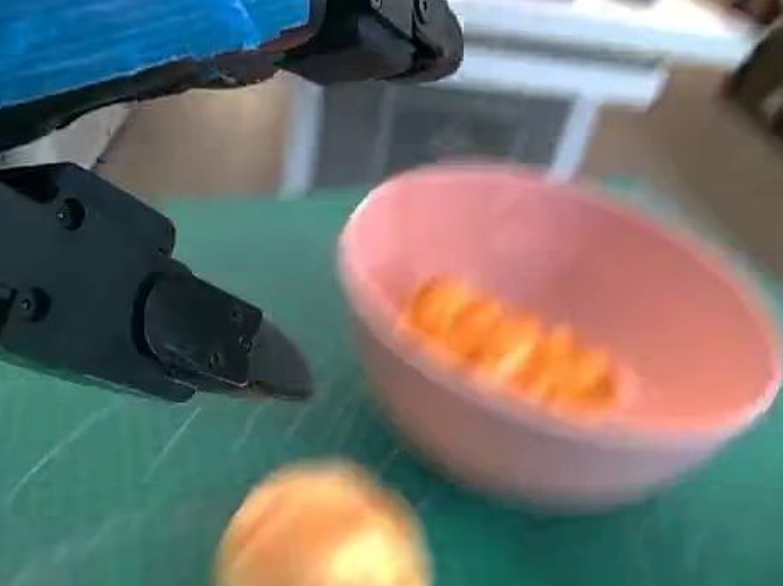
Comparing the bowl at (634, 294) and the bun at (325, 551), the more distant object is the bowl.
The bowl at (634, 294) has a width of 168 mm.
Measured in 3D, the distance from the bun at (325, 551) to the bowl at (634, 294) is 224 mm.
